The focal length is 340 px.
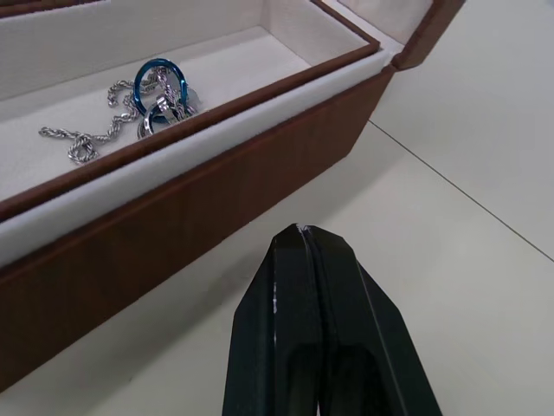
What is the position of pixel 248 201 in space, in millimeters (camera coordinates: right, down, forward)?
(-11, -2, 130)

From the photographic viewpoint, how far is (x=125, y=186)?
8.1 cm

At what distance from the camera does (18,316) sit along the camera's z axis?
3.23 inches

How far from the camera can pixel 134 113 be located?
15.0 cm

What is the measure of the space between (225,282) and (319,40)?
0.385 ft

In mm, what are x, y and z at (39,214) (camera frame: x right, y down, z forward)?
(-50, 2, 70)

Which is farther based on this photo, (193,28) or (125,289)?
(193,28)

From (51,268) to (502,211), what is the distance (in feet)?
0.657

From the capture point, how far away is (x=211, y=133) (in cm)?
9.1

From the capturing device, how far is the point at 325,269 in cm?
7.0

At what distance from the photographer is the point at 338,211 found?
0.511 ft

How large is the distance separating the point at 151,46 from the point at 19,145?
0.254 ft

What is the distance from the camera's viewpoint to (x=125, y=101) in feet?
0.504

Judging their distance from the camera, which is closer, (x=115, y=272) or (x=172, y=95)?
(x=115, y=272)

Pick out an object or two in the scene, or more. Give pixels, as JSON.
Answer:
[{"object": "ring-topped short chain", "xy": [156, 100]}]

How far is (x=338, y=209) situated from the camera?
15.7 centimetres

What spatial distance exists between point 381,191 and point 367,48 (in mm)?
68

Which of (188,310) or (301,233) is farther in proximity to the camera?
(188,310)
